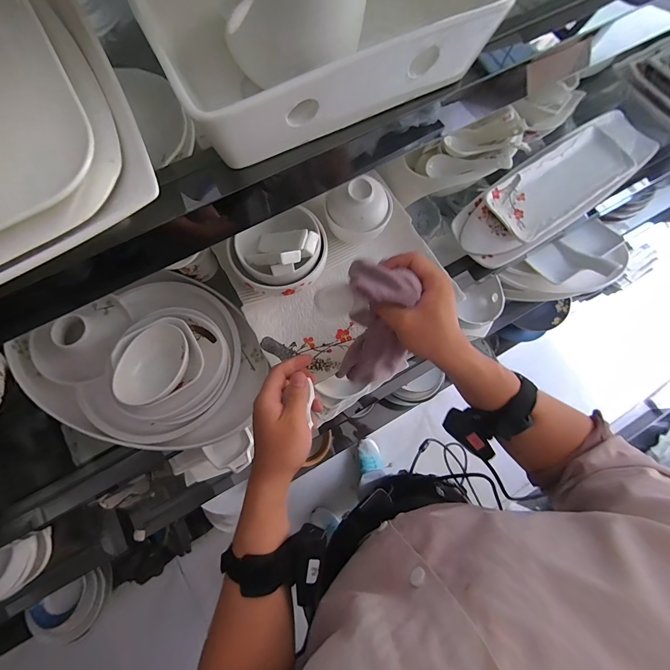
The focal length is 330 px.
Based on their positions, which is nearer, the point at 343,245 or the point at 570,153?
the point at 343,245

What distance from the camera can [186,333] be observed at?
19.23 inches

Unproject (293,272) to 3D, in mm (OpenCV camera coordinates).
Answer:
(-60, -89, 475)

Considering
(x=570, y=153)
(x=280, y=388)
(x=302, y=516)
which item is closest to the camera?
(x=280, y=388)

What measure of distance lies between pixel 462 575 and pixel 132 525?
89.4 cm

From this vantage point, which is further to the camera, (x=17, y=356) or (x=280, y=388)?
(x=17, y=356)

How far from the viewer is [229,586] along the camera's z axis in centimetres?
32.9

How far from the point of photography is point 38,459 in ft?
2.054

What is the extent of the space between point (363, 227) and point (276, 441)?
350mm

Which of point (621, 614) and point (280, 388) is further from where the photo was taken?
point (280, 388)

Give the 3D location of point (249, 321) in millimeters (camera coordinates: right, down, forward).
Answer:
(-134, -21, 521)

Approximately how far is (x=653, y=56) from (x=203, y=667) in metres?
1.304

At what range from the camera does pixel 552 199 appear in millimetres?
617

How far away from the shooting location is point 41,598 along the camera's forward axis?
3.682ft

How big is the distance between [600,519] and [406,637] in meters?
0.180

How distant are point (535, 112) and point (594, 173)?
17.0cm

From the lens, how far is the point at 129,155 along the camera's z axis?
21.9cm

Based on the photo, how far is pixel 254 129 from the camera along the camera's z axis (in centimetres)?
22.8

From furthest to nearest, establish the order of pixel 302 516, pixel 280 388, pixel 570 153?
1. pixel 302 516
2. pixel 570 153
3. pixel 280 388

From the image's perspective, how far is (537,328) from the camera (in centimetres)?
125.9

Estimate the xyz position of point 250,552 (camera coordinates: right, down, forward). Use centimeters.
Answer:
(-8.4, 21.6, 32.9)

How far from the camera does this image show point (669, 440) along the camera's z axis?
130.2 centimetres

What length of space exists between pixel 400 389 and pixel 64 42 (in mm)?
1125
